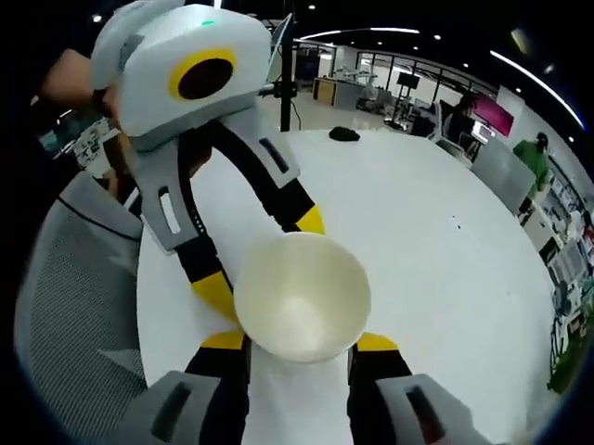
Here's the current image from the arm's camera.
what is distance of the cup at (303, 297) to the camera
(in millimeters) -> Roughly 103 mm.
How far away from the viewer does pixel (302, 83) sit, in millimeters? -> Roughly 4391 mm.
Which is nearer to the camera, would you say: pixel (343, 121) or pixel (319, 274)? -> Pixel (319, 274).
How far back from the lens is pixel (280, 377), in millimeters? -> Roughly 157 mm.
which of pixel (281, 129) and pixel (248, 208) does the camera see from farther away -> Pixel (281, 129).
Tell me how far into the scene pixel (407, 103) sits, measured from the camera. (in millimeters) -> Roughly 3166 mm.
